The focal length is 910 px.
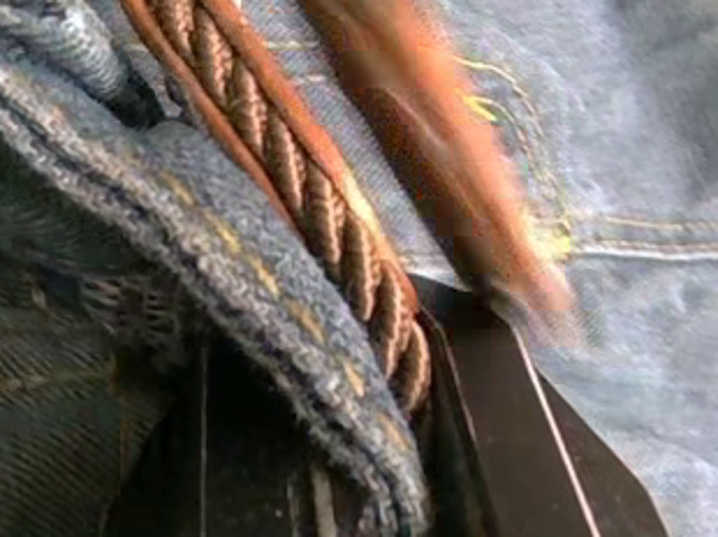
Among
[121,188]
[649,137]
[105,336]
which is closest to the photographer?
[121,188]

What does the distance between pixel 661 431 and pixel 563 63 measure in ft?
0.297

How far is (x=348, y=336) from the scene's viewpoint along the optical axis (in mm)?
67

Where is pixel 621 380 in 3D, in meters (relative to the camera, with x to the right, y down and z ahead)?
(0.056, 0.025, 0.203)

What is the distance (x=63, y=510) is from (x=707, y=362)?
0.176 meters

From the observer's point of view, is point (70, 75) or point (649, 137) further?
point (649, 137)

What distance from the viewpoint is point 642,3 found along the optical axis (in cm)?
26.4

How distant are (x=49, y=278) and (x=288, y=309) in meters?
0.043

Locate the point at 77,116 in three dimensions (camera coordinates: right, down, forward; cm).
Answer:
(-2.0, -1.1, 6.4)

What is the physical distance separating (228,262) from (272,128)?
0.013 metres

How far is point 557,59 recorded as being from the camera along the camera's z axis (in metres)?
0.229

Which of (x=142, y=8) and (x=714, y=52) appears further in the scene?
(x=714, y=52)

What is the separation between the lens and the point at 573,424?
6.8 centimetres

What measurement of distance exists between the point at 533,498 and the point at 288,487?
1.7 cm

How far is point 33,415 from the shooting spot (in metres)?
0.093

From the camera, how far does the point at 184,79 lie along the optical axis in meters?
0.070

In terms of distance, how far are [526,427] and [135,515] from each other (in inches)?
1.12

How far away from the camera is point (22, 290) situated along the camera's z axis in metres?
0.096

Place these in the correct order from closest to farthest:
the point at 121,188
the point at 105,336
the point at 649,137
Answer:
the point at 121,188 → the point at 105,336 → the point at 649,137

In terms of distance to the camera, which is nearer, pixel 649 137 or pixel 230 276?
pixel 230 276

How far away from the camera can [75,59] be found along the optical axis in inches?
2.62

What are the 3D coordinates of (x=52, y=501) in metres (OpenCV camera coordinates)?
(-0.032, 0.025, 0.092)

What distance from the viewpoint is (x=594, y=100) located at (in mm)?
234
